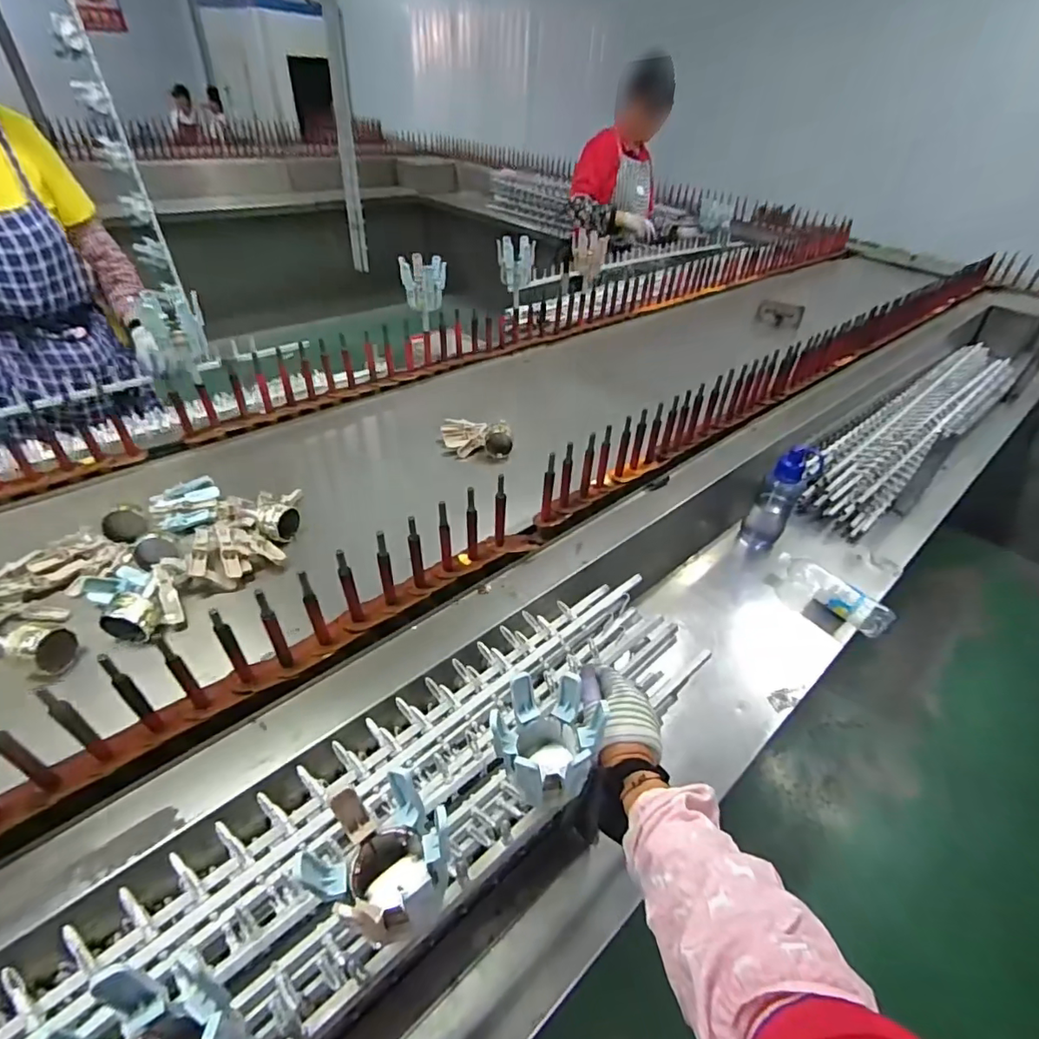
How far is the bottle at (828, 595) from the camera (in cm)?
113.7
